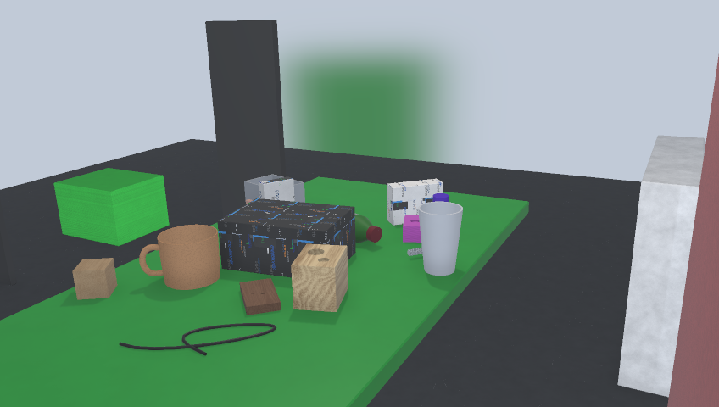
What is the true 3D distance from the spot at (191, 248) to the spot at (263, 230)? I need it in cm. around 12.1 cm
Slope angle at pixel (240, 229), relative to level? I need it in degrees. around 90°
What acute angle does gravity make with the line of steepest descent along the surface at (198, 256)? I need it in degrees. around 1°
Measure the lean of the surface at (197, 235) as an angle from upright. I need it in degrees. around 1°
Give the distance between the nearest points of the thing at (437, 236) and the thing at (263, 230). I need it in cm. around 12.9 cm
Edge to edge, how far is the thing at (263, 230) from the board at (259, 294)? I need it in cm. around 3.8 cm
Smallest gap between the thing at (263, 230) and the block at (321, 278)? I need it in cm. around 1.4 cm
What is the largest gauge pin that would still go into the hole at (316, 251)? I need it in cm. around 2.6 cm
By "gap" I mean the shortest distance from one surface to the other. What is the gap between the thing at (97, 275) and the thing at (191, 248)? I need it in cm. around 4.4 cm
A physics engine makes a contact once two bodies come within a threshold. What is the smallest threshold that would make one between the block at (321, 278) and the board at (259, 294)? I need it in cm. around 1.9 cm
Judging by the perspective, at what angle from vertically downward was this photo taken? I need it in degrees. around 73°
